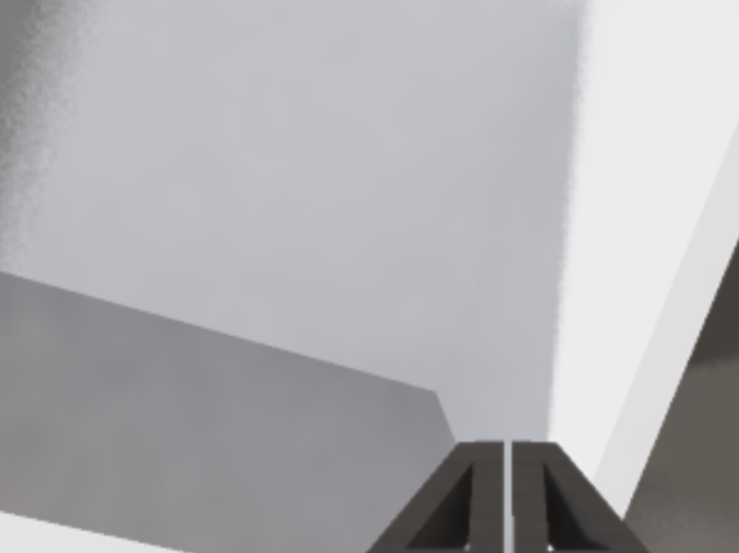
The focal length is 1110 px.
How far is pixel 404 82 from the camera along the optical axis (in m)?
0.223

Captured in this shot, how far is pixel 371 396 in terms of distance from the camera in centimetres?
23.0

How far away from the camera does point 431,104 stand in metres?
0.225

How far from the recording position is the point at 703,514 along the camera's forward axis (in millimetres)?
266

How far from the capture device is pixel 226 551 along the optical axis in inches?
6.22

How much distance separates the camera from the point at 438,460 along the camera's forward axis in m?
0.210

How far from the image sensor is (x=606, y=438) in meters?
0.158

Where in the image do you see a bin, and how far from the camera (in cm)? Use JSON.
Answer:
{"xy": [206, 65], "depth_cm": 21.8}
